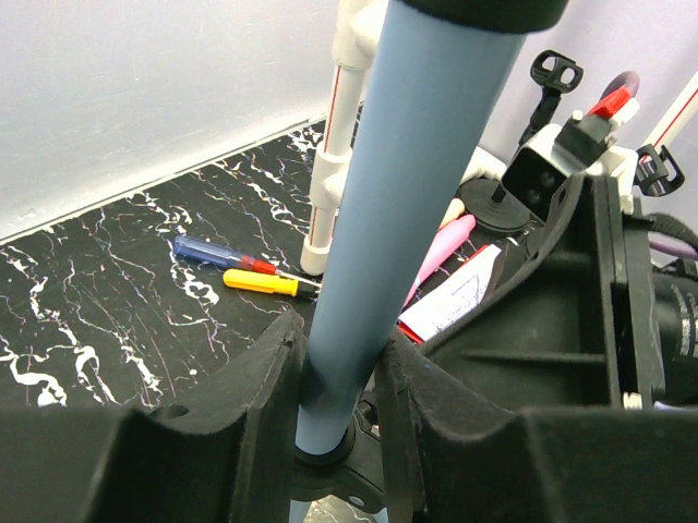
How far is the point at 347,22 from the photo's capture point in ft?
1.11

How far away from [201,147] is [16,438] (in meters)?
0.68

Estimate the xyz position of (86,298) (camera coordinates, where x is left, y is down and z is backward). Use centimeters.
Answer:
(27.0, 3.8, -48.0)

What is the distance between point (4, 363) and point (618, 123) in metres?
0.51

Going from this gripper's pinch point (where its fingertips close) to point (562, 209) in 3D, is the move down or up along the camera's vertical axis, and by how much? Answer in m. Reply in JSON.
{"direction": "up", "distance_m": 0.039}

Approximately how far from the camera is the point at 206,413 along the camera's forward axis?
7.2cm

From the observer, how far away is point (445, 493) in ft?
0.18

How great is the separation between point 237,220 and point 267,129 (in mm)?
205

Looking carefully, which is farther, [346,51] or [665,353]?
[346,51]

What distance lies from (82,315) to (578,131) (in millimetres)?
461

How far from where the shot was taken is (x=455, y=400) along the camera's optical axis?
0.259ft

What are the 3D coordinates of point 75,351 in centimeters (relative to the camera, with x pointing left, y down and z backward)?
(25.8, 8.5, -43.9)

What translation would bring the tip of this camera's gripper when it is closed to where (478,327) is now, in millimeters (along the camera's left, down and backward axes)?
(-52, 6, -28)

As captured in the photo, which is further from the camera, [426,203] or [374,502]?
[374,502]

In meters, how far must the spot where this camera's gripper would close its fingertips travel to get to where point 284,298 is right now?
0.39

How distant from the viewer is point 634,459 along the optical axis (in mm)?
32

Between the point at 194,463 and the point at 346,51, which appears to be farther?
the point at 346,51

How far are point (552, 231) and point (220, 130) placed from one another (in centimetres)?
58.4

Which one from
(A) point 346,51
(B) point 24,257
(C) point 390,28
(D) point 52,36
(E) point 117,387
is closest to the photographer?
(C) point 390,28

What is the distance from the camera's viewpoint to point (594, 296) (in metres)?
0.17

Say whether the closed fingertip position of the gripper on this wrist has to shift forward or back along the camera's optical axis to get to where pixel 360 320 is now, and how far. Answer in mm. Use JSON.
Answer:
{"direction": "back", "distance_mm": 42}

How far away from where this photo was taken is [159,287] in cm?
50.6

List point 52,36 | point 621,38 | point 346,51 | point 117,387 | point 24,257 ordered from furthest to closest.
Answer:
point 621,38 → point 24,257 → point 52,36 → point 117,387 → point 346,51

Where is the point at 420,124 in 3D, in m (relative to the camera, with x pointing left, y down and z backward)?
(-0.011, -0.021, -0.074)

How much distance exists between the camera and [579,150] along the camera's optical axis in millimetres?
229

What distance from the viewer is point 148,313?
0.48 m

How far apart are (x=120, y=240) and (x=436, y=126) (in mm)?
542
